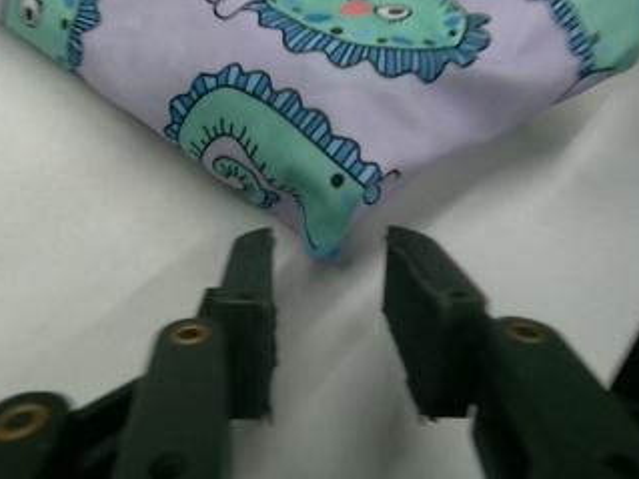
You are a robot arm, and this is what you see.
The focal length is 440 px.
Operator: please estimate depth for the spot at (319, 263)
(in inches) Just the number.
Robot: 4.9
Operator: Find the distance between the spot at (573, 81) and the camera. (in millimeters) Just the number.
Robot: 135
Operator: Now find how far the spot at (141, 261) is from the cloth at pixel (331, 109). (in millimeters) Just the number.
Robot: 64
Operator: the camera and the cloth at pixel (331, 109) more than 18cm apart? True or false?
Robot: False.
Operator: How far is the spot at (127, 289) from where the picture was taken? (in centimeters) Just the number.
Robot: 11.0
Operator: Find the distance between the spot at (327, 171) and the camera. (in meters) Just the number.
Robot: 0.107
